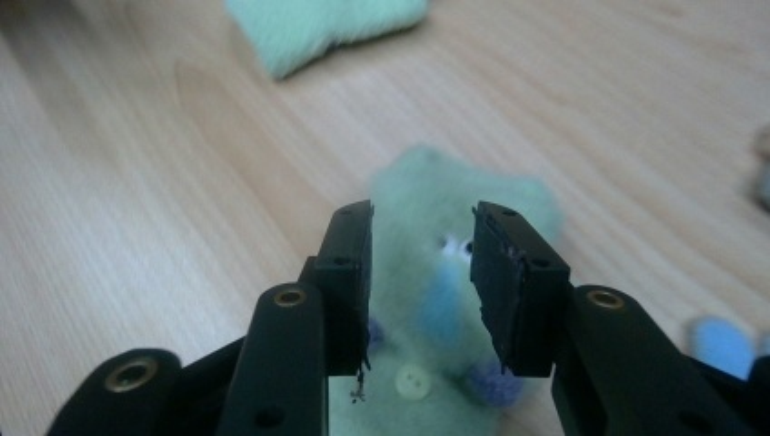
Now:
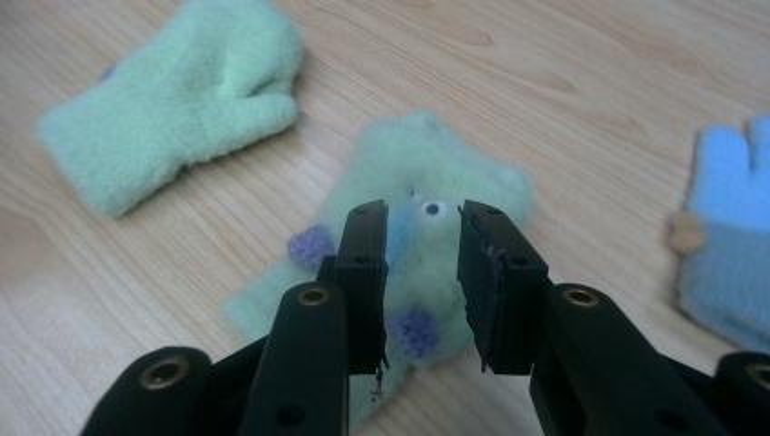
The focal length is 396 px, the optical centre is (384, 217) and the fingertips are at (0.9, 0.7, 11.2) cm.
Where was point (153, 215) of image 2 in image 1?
[306, 82]
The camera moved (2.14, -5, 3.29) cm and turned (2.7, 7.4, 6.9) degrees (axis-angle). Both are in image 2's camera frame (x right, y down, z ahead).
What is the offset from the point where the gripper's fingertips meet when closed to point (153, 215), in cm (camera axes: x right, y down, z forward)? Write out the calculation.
Match in image 1: (306, 82)
Lens distortion: small
Corrected for the turn = (306, 82) rotated by (-2.7, -7.4, -6.9) degrees = (238, 112)
Parallax in y = 112 − 215 = -103 px
Pixels from centre = 112 − 217 = -105 px
Depth = (focal length × move down − pixels from centre × move ahead) ÷ parallax = (396 × (-5) − (-105) × 3.29) ÷ (-103) = (-1980 − (-345.45)) ÷ (-103) = -1634.55 ÷ (-103) = 15.9 cm
Right of the camera = (x − centre x) × depth ÷ focal length = (153 − 384) × 15.9 ÷ 396 = -9.3 cm
Down from the camera = (y − centre y) × depth ÷ focal length = (215 − 217) × 15.9 ÷ 396 = -0.1 cm
Offset = (right, down, depth) − fingertips = (-9.3, -0.1, 15.9) − (0.9, 0.7, 11.2) = (-10.2, -0.8, 4.7) cm
Between the fingers? no
